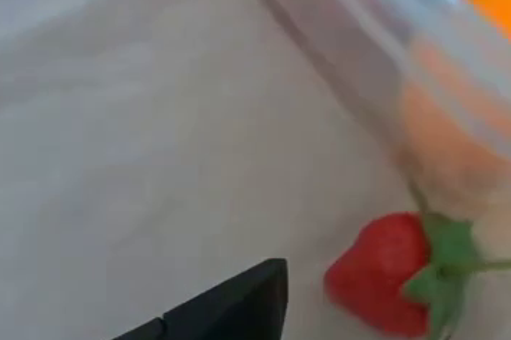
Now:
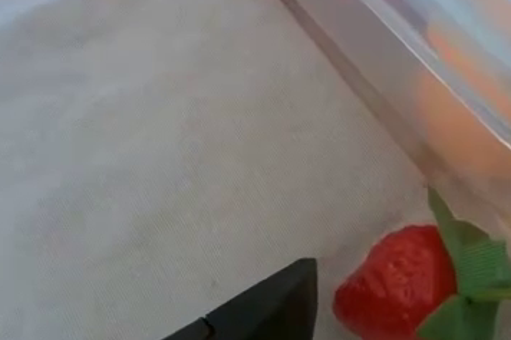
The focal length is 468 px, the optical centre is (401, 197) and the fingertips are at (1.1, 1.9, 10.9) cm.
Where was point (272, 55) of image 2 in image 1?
[269, 67]
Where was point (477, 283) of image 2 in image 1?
[448, 256]
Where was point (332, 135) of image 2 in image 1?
[323, 137]
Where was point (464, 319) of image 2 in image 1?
[437, 284]
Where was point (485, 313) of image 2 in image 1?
[459, 278]
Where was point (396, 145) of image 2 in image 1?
[380, 146]
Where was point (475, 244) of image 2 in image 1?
[449, 225]
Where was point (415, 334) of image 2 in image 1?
[396, 299]
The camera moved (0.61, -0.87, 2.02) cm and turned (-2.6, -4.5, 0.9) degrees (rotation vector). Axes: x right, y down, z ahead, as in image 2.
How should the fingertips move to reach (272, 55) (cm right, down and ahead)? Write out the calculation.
Same point in image 1: (269, 67)
Lens distortion: small
Corrected for the turn = (269, 67) rotated by (2.6, 4.5, -0.9) degrees = (304, 48)
Parallax in x = 304 - 272 = 32 px
Pixels from centre = 304 - 401 = -97 px
Depth = (focal length · move right - pixels from centre · move ahead) / parallax = (468 · 0.61 - (-97) · 2.02) / 32 = (285.48 - (-195.94)) / 32 = 481.42 / 32 = 15.0 cm
Right of the camera = (x - centre x) · depth / focal length = (272 - 401) · 15.0 / 468 = -4.1 cm
Down from the camera = (y - centre y) · depth / focal length = (55 - 197) · 15.0 / 468 = -4.6 cm
Offset = (right, down, depth) - fingertips = (-4.1, -4.6, 15.0) - (1.1, 1.9, 10.9) = (-5.2, -6.5, 4.1) cm
Would closing now pinch that exact spot? no
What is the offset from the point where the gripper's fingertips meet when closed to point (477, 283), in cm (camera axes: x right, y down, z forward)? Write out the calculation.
Same point in image 1: (448, 256)
Lens distortion: small
Corrected for the turn = (448, 256) rotated by (2.6, 4.5, -0.9) degrees = (486, 234)
Parallax in y = 234 - 283 = -49 px
Pixels from centre = 234 - 197 = 37 px
Depth = (focal length · move down - pixels from centre · move ahead) / parallax = (468 · (-0.87) - 37 · 2.02) / (-49) = (-407.16 - 74.74) / (-49) = -481.9 / (-49) = 9.8 cm
Right of the camera = (x - centre x) · depth / focal length = (477 - 401) · 9.8 / 468 = 1.6 cm
Down from the camera = (y - centre y) · depth / focal length = (283 - 197) · 9.8 / 468 = 1.8 cm
Offset = (right, down, depth) - fingertips = (1.6, 1.8, 9.8) - (1.1, 1.9, 10.9) = (0.5, -0.1, -1.1) cm
Would closing now pinch that exact spot? yes
